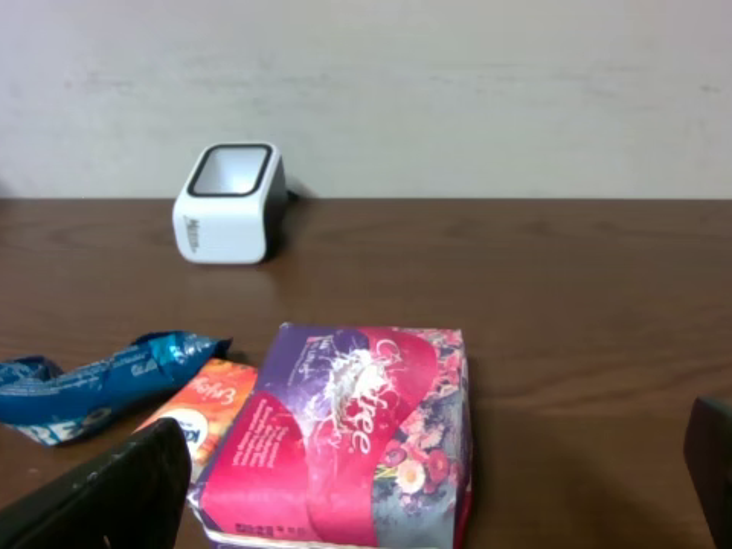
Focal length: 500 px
Pointing the fingers straight at the red-and-purple snack packet at pixel (339, 470) calls for a shift of 4 cm to the left and 10 cm down.
The arm's lateral step to align the jaws with the blue wrapper at pixel (57, 404) is 21 cm to the left.
For the fingertips to be even with the red-and-purple snack packet at pixel (339, 470), the arm must advance 9 cm.
The scene depth at the blue wrapper at pixel (57, 404) is 27 cm.
